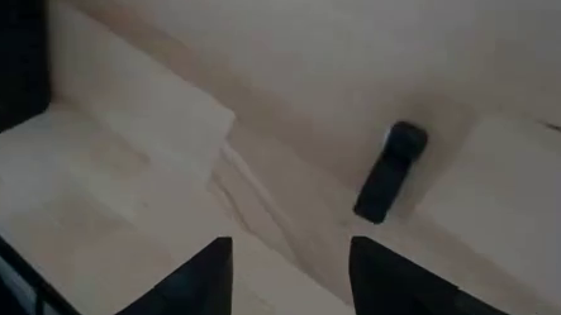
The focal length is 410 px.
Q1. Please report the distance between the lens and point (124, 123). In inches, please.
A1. 7.8

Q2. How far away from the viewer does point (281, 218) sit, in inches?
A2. 6.7

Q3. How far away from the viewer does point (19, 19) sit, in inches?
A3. 7.5

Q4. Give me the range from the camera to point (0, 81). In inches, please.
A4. 7.3

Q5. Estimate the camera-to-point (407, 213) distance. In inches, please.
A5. 5.8

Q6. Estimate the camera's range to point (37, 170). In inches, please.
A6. 9.7

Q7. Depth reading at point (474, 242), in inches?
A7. 5.5

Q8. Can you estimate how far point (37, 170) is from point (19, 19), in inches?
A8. 3.8

